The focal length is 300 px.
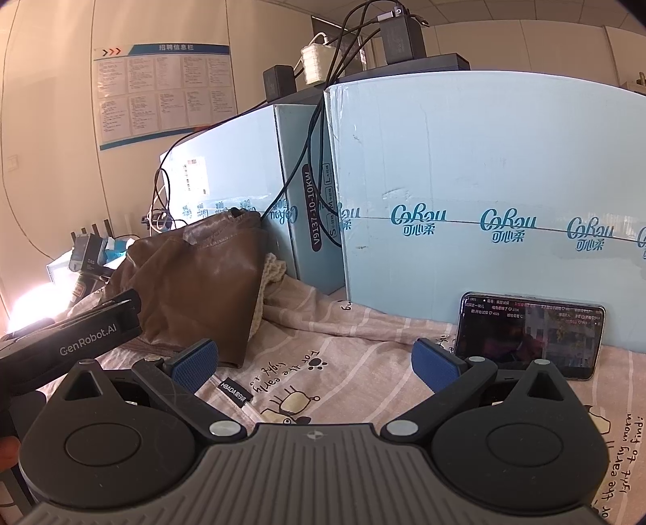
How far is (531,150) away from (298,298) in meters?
0.311

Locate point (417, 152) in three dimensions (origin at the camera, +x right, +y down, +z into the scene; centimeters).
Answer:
(9.5, -10.5, 24.7)

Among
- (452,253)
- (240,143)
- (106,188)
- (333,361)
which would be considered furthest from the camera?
(106,188)

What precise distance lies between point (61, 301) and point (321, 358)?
0.688 metres

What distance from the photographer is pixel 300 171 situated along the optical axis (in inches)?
14.43

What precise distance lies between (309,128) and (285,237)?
0.470 ft

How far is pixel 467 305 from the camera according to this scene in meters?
0.263

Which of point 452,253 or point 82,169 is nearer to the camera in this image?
point 452,253

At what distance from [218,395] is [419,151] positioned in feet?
0.969

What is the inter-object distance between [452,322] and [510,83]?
0.241m

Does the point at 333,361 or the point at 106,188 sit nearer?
the point at 333,361

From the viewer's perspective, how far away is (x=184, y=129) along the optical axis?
193.2 centimetres

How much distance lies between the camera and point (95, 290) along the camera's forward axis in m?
0.478

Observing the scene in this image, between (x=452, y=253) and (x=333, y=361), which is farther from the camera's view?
(x=333, y=361)

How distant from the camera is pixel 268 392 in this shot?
0.865 feet

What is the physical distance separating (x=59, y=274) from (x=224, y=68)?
2.244 metres

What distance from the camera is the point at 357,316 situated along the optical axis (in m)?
0.335

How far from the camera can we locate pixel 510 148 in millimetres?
200

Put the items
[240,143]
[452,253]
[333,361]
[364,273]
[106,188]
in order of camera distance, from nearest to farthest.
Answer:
[452,253] < [333,361] < [364,273] < [240,143] < [106,188]

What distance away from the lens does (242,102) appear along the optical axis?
2.260 metres

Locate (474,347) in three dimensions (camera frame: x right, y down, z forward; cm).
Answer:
(15.7, 7.6, 25.5)

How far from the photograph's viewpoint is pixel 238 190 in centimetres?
43.6

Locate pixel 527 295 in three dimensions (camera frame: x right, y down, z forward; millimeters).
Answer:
(207, 26, 235)
